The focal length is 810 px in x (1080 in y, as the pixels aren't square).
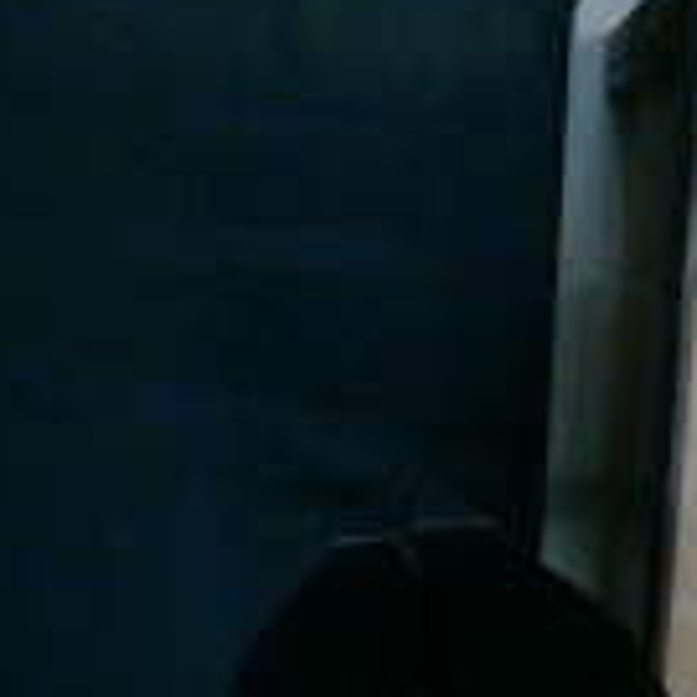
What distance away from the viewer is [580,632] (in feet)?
0.279

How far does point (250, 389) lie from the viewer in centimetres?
21.9

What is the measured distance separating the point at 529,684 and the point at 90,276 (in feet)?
0.563

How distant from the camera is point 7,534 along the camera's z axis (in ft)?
0.760

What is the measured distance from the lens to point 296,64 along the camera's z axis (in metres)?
0.208

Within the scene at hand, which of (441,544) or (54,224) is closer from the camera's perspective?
(441,544)

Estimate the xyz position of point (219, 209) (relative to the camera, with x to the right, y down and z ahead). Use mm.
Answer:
(-34, -27, 215)

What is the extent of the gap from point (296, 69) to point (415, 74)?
3.0 centimetres

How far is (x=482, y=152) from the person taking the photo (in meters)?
0.205

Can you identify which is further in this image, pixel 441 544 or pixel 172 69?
pixel 172 69

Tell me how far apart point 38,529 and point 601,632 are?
0.186 metres

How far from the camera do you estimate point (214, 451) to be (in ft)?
0.728

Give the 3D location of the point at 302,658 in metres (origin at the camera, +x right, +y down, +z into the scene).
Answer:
(-0.005, 0.025, 0.085)

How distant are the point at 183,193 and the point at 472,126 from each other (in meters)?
0.076

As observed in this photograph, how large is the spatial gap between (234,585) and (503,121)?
119mm

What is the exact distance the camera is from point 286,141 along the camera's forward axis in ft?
0.691

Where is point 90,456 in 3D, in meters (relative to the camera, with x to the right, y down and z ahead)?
(-0.071, 0.023, 0.226)

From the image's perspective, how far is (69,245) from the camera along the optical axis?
0.220m

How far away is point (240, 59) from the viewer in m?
0.210

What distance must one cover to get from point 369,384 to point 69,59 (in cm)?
10.1

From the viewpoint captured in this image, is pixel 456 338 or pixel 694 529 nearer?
pixel 694 529
